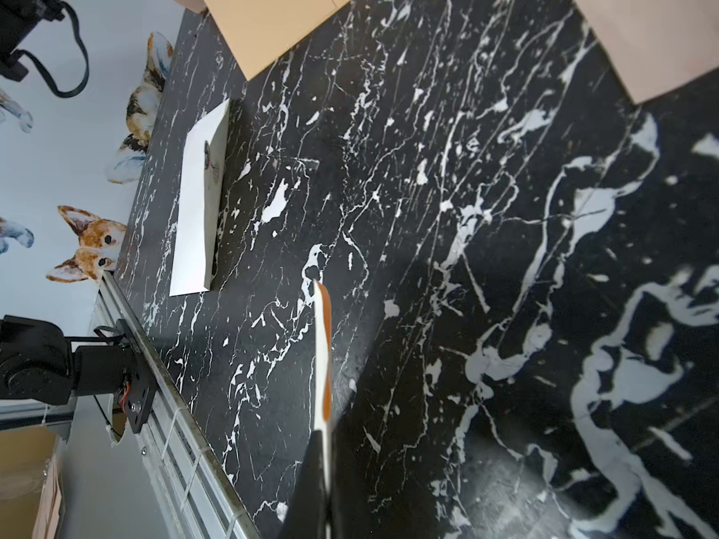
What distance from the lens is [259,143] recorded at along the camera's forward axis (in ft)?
0.99

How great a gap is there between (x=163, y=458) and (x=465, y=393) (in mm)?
349

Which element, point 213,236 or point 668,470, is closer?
point 668,470

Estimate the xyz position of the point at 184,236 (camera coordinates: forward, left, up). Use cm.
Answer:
(36.8, 22.5, 4.0)

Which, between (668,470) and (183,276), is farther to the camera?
(183,276)

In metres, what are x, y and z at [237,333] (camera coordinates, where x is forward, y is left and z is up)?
(0.270, 0.114, -0.056)

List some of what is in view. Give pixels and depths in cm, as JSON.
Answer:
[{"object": "sheet", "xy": [323, 355], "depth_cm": 10.0}]

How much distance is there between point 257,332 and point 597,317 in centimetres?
22.3

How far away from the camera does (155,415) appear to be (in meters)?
0.35

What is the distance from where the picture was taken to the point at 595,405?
123 millimetres

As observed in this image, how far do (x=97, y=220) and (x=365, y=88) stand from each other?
2.148 feet

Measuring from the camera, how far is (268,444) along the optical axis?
0.729 feet

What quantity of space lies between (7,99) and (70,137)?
0.09m

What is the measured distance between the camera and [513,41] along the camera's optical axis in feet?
0.54

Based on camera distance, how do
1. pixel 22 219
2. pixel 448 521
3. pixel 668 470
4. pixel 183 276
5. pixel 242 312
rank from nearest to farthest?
pixel 668 470, pixel 448 521, pixel 242 312, pixel 183 276, pixel 22 219

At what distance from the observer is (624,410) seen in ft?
0.39

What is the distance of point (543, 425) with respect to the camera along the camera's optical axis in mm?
130

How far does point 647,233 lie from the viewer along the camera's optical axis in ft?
0.40
